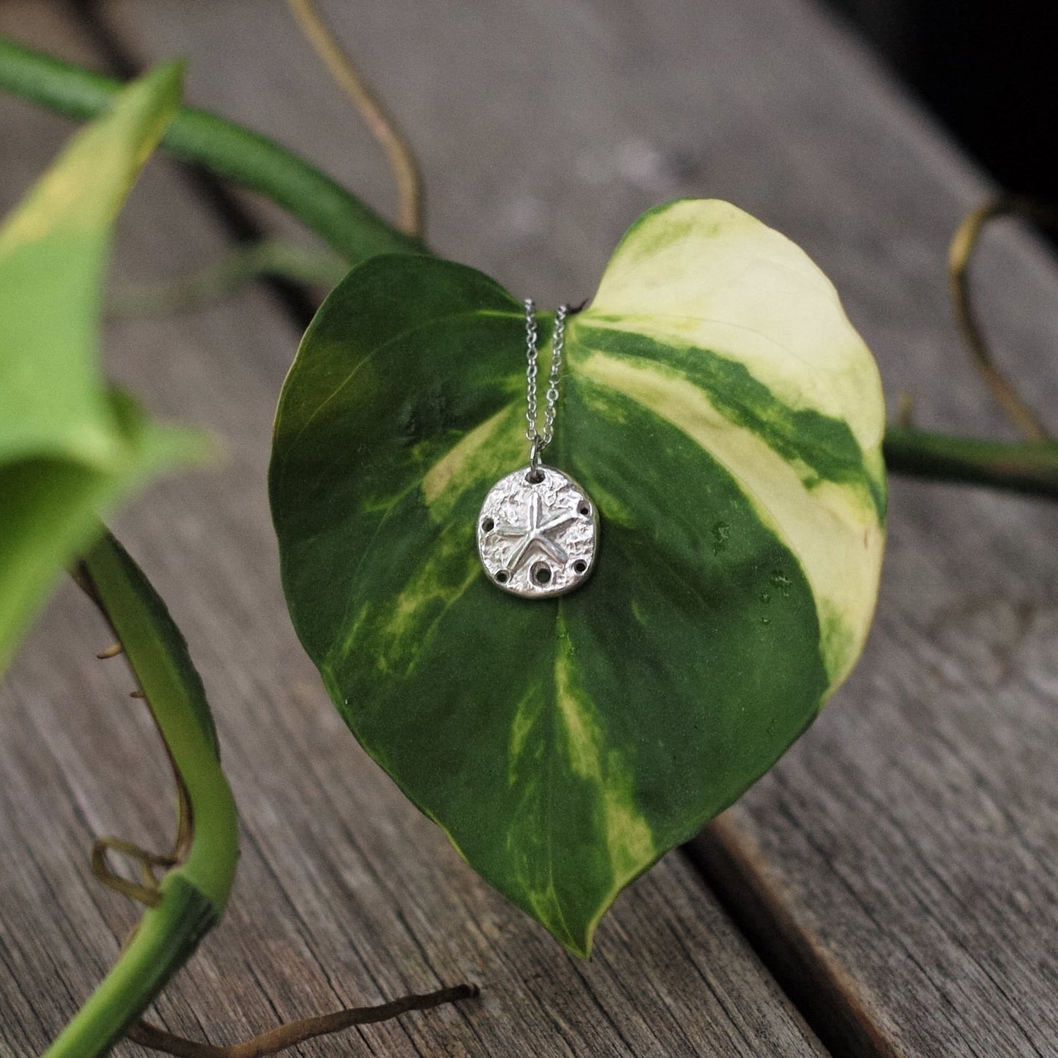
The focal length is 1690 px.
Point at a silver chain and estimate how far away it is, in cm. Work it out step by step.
Location: (553, 380)
Endpoints: (531, 299), (535, 468)
Size in pixels = sqrt((535 - 531)^2 + (468 - 299)^2) = 169 px
Physical size ≈ 2.2 cm
Distance from the camera = focal length * physical size / size in pixels = 1690 * 2.2 / 169 = 22.0 cm
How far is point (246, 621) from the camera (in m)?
0.309
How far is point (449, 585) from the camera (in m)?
0.212
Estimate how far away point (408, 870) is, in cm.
25.6
